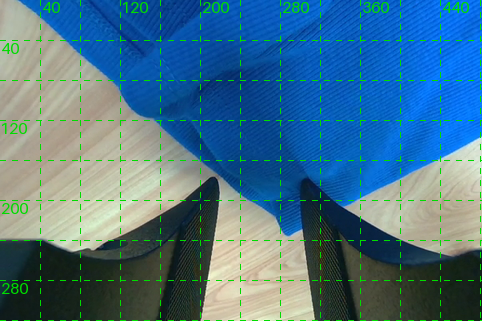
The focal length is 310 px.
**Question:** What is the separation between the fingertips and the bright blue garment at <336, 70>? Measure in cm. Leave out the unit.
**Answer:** 6.5

